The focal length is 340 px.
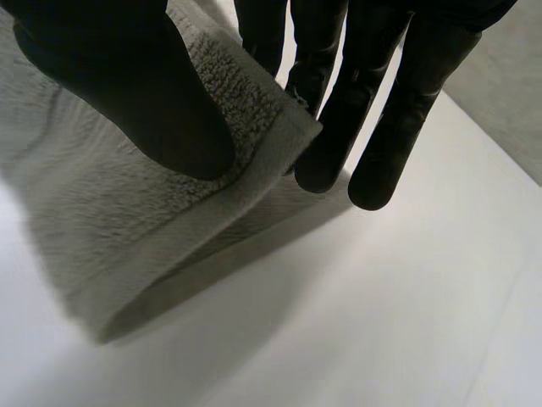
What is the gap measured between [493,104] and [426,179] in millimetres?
257

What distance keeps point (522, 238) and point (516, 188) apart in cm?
10.4

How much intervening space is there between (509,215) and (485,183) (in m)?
0.06

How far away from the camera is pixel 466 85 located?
1.942 feet

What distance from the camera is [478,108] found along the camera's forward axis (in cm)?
59.2

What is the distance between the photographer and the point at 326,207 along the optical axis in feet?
1.13

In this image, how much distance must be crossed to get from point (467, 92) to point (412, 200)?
31.4 centimetres

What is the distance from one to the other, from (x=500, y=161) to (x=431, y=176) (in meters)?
0.20

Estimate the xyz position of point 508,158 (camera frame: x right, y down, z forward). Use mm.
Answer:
(416, -72, 571)

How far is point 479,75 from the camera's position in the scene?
22.57 inches

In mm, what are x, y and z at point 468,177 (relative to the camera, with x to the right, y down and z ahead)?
(297, -34, 490)

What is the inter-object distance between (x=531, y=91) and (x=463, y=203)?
0.25 meters

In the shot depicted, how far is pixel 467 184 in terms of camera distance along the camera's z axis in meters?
0.48

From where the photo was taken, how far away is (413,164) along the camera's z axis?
458mm

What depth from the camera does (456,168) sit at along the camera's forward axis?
1.613 feet

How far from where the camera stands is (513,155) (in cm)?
58.2

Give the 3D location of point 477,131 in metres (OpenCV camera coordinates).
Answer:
(0.366, -0.122, 0.579)

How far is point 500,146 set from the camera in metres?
0.59
